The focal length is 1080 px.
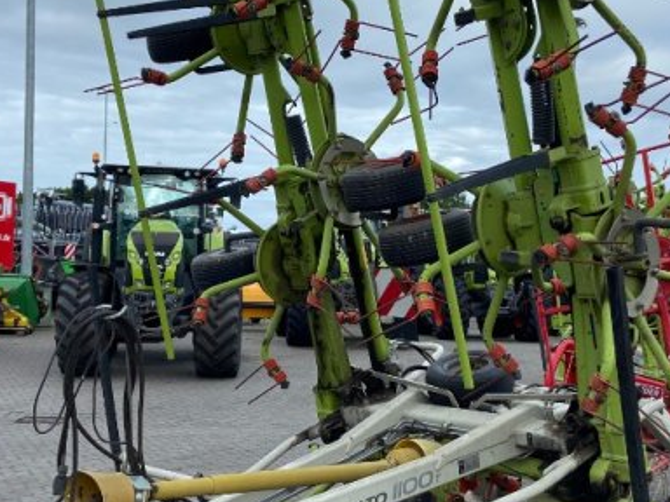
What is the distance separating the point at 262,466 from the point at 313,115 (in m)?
1.55

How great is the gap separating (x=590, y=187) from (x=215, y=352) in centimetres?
927

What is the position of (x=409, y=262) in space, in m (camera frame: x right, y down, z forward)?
(0.31, 0.05, 4.45)

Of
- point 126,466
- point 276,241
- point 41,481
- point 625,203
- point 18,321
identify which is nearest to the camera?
point 126,466

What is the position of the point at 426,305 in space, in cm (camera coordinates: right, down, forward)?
(36, 22, 423)

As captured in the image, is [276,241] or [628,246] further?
[276,241]

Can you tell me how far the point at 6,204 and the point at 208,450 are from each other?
16.0 meters

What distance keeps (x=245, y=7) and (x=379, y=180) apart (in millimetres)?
893

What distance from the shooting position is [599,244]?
3.99 meters

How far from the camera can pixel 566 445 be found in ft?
13.7

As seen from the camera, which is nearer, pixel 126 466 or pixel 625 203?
pixel 126 466

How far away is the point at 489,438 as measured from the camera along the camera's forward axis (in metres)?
4.11

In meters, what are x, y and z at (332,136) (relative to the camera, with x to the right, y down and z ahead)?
(-0.01, -0.50, 4.74)

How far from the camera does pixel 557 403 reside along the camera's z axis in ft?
14.5

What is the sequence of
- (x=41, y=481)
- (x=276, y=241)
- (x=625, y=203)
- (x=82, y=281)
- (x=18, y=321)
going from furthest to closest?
(x=18, y=321)
(x=82, y=281)
(x=41, y=481)
(x=276, y=241)
(x=625, y=203)

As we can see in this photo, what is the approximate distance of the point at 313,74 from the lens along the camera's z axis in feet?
15.4

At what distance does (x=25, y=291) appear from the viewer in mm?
18835

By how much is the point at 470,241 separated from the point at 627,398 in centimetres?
138

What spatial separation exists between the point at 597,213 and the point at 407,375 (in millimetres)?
1305

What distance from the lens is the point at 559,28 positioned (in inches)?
162

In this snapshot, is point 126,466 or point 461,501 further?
point 461,501

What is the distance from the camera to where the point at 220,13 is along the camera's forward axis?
15.5ft

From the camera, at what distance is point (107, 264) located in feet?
43.6
